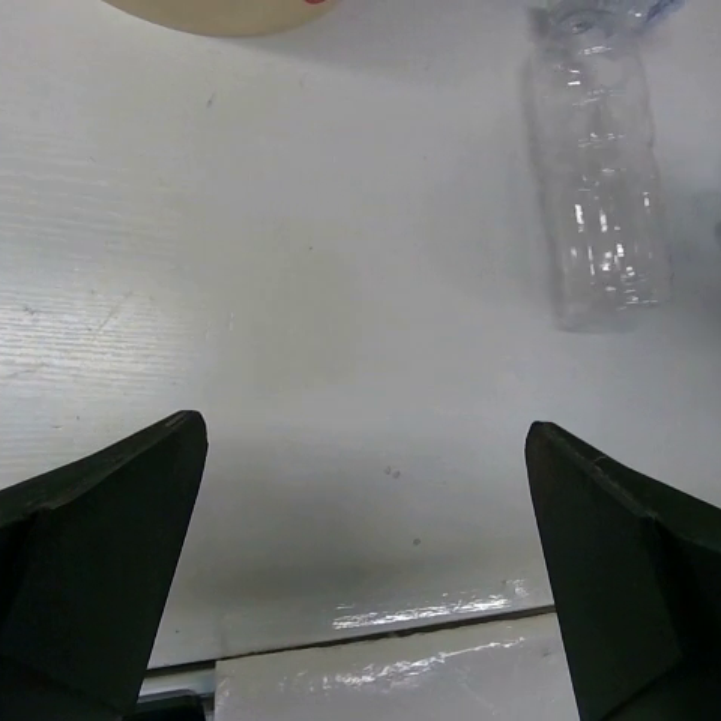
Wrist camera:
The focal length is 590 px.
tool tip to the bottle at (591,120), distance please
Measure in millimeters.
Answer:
330 millimeters.
